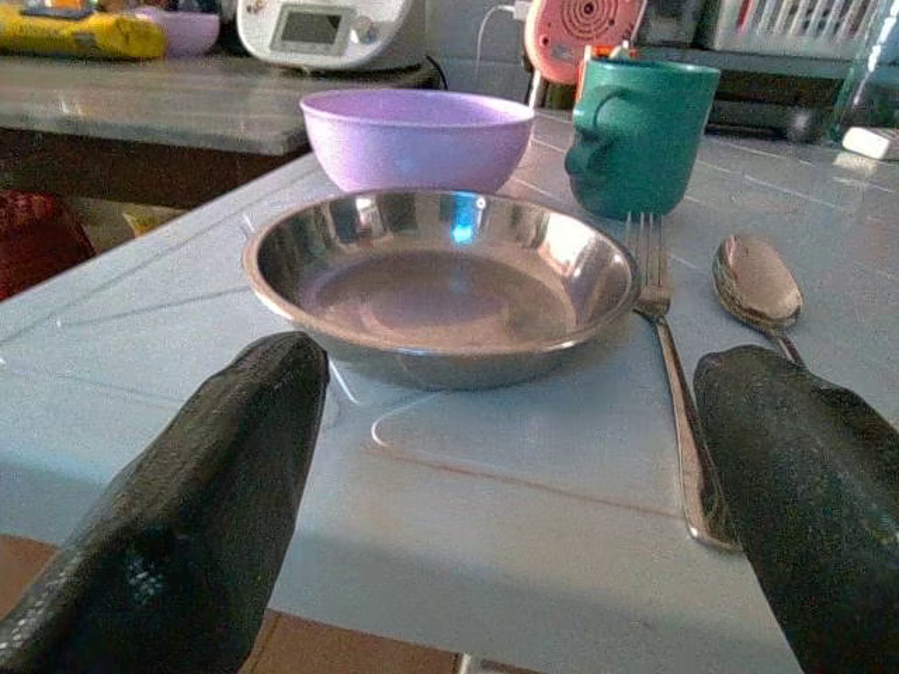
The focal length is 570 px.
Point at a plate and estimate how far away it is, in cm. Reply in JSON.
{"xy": [443, 282], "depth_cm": 26.8}
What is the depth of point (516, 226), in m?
0.289
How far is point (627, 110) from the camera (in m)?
0.334
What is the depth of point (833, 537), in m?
0.065
